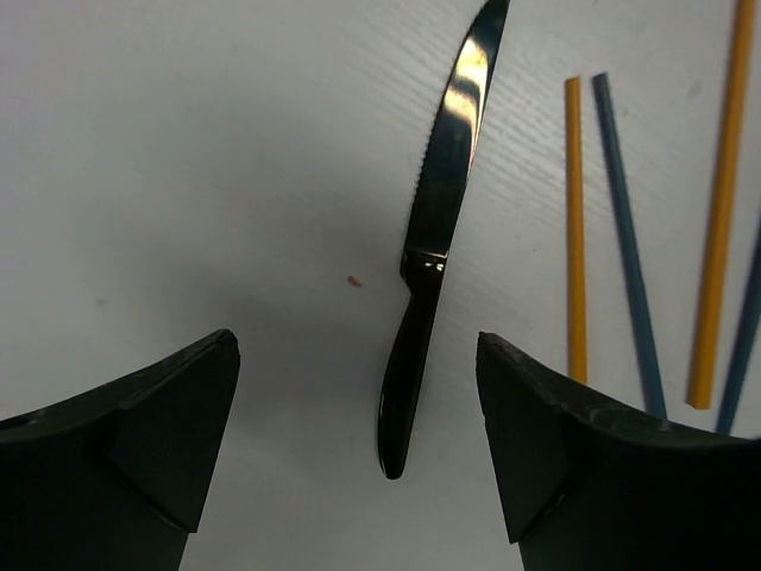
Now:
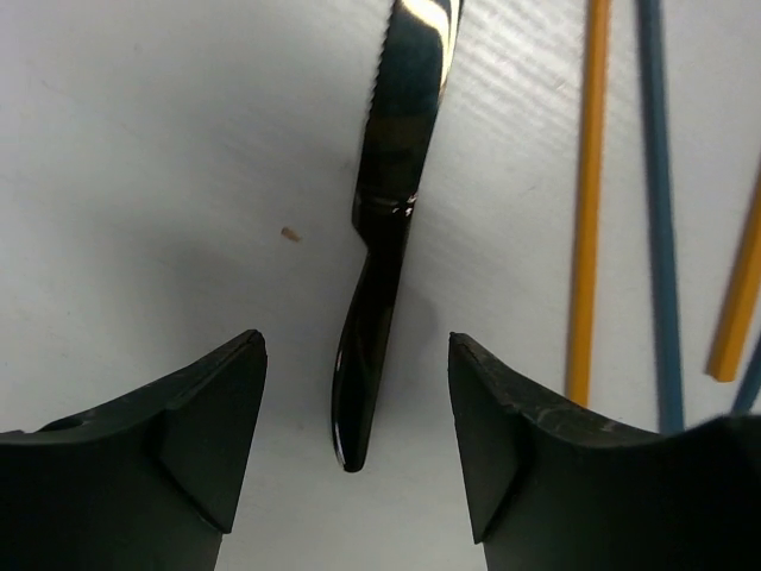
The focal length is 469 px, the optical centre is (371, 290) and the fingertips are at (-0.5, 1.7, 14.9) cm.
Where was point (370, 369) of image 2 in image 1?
[411, 384]
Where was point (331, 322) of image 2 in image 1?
[382, 353]
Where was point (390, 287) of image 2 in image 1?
[429, 320]
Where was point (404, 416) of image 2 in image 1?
[438, 431]
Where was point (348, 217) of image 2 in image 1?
[398, 268]
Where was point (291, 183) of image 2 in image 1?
[356, 244]
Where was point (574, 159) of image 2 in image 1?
[564, 230]
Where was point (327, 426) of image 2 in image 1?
[374, 439]
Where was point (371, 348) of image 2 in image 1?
[412, 367]
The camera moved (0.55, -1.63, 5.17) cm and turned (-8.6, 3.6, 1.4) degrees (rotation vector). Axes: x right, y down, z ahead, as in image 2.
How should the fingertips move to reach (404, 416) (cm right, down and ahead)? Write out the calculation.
In image 1: (438, 431)
Lens distortion: small
With the camera's turn undone = (438, 431) rotated by (8.6, -3.6, -1.4) degrees = (409, 355)
Disparity in y = 355 - 416 = -61 px
Pixels from centre = 355 - 290 = 65 px
Depth = (focal length * move down - pixels from centre * move ahead) / disparity = (469 * (-1.63) - 65 * 5.17) / (-61) = (-764.47 - 336.05) / (-61) = -1100.52 / (-61) = 18.0 cm
Right of the camera = (x - centre x) * depth / focal length = (404 - 371) * 18.0 / 469 = 1.3 cm
Down from the camera = (y - centre y) * depth / focal length = (416 - 290) * 18.0 / 469 = 4.8 cm
Offset = (right, down, depth) - fingertips = (1.3, 4.8, 18.0) - (-0.5, 1.7, 14.9) = (1.8, 3.1, 3.1) cm
Is that point where the fingertips would close? no
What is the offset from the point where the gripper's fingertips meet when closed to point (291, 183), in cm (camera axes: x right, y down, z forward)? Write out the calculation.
In image 1: (356, 244)
Lens distortion: small
With the camera's turn undone = (356, 244) rotated by (8.6, -3.6, -1.4) degrees = (324, 172)
Disparity in x = 324 - 291 = 33 px
Pixels from centre = 324 - 371 = -47 px
Depth = (focal length * move right - pixels from centre * move ahead) / disparity = (469 * 0.55 - (-47) * 5.17) / 33 = (257.95 - (-242.99)) / 33 = 500.94 / 33 = 15.2 cm
Right of the camera = (x - centre x) * depth / focal length = (291 - 371) * 15.2 / 469 = -2.6 cm
Down from the camera = (y - centre y) * depth / focal length = (183 - 290) * 15.2 / 469 = -3.5 cm
Offset = (right, down, depth) - fingertips = (-2.6, -3.5, 15.2) - (-0.5, 1.7, 14.9) = (-2.1, -5.2, 0.3) cm
Is that point where the fingertips would close? no
